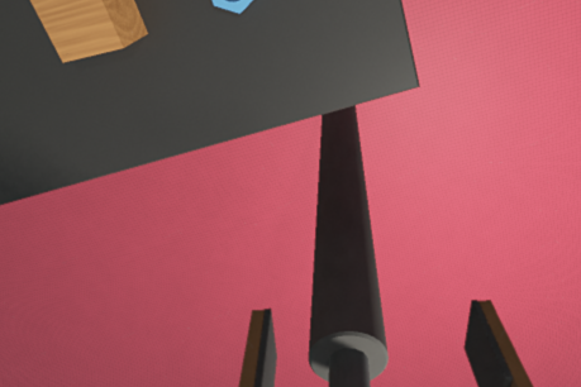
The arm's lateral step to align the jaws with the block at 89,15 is 0.16 meters left.
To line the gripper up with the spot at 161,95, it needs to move 0.14 meters left.
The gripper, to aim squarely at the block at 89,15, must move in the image up.
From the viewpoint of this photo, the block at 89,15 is 0.29 meters away.
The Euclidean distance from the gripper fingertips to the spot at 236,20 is 0.28 meters.
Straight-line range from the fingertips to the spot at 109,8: 0.28 meters.
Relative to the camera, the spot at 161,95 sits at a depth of 0.36 meters.
